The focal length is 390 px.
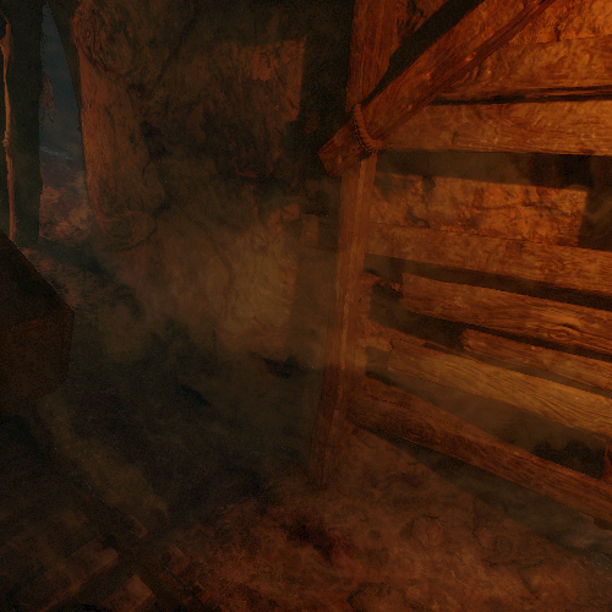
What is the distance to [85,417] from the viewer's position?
355 cm

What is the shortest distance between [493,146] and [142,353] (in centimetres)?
400

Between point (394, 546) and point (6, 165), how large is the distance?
20.4ft

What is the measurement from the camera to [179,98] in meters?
3.61

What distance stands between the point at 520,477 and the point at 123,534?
2.72 m

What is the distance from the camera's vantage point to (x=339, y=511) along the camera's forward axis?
3178mm

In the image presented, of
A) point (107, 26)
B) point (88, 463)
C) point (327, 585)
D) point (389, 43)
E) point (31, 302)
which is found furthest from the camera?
point (107, 26)

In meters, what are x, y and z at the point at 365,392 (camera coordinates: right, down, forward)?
(0.48, 0.73, 3.31)

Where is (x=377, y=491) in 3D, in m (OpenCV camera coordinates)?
(0.59, 1.55, 3.29)

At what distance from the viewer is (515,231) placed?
272 cm

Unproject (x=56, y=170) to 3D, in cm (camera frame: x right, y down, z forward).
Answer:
(-518, -280, 782)

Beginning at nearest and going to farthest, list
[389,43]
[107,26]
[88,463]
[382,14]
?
[382,14]
[389,43]
[88,463]
[107,26]

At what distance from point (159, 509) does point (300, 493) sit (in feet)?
3.96

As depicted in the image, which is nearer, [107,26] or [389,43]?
[389,43]

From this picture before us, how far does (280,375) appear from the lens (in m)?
3.99

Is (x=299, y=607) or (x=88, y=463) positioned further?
(x=88, y=463)

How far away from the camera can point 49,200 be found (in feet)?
21.8

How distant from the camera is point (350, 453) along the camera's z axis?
330 centimetres

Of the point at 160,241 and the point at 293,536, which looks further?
the point at 160,241

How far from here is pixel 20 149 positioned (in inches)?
185

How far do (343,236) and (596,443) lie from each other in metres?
2.37

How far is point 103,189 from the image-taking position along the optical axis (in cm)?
467

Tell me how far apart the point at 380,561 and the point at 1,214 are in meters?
6.17
